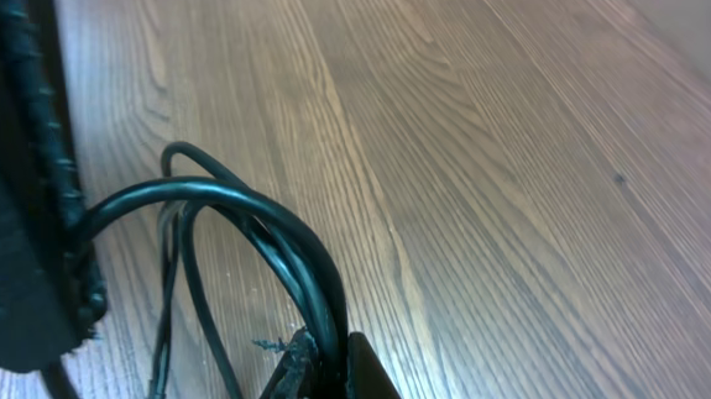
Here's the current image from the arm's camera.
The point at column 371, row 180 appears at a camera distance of 348 mm.
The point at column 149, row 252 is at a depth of 306 mm.
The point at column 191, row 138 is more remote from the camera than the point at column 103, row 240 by 52 mm.
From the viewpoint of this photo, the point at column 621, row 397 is 272 mm away.
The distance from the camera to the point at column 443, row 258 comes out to 315 mm.
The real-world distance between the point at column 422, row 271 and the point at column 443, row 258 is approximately 20 mm.
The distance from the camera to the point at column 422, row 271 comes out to 310 mm.
